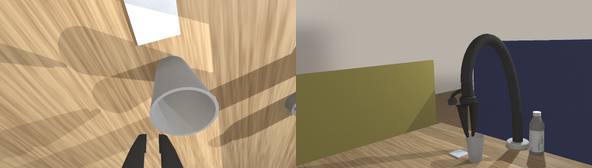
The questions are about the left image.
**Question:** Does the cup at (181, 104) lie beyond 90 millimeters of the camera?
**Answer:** Yes.

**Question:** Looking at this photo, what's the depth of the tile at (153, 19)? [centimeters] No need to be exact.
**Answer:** About 17 centimeters.

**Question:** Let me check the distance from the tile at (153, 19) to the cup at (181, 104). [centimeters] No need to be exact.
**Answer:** About 12 centimeters.

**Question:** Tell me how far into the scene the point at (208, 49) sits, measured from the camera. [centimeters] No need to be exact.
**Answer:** About 20 centimeters.

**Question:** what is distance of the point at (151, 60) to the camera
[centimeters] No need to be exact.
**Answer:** About 21 centimeters.

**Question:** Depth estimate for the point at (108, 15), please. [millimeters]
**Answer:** About 176 millimeters.

